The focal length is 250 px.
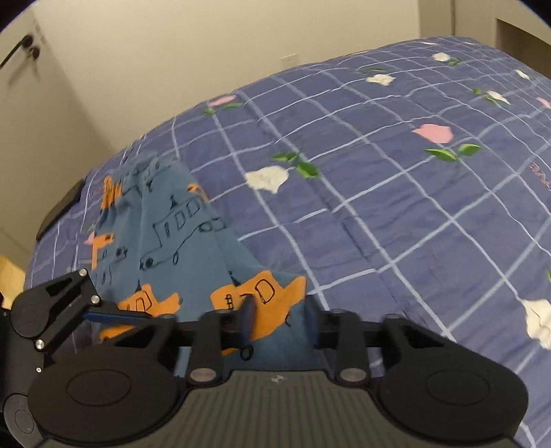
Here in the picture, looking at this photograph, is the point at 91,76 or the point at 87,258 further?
the point at 91,76

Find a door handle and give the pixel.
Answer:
(24, 45)

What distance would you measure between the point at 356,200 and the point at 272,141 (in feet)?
0.428

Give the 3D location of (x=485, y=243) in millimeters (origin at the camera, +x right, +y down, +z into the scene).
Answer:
(168, 3, 158)

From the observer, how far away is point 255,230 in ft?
0.695

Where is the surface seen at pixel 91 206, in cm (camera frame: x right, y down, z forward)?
(-28.9, -5.2, 31.5)

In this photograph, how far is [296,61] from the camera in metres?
1.060

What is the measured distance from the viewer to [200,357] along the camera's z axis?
6.4 centimetres

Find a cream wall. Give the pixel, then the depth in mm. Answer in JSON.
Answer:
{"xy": [172, 69], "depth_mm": 862}

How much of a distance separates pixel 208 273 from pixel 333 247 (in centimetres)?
9.2

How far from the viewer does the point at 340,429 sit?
0.038 metres

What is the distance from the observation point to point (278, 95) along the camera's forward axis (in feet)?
1.145

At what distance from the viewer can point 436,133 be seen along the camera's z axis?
9.26 inches

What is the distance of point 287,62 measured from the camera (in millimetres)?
1051

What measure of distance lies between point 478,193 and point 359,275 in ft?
0.487

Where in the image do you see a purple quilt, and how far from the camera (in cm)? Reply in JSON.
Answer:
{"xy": [396, 207], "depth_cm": 19.6}

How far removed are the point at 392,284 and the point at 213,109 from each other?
37.1 cm

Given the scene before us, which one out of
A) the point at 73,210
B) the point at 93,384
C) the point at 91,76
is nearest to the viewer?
the point at 93,384

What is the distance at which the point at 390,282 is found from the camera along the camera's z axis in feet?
0.537

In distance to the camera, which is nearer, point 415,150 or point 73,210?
point 415,150

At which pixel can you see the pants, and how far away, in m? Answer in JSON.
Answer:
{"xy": [179, 234], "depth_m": 0.187}
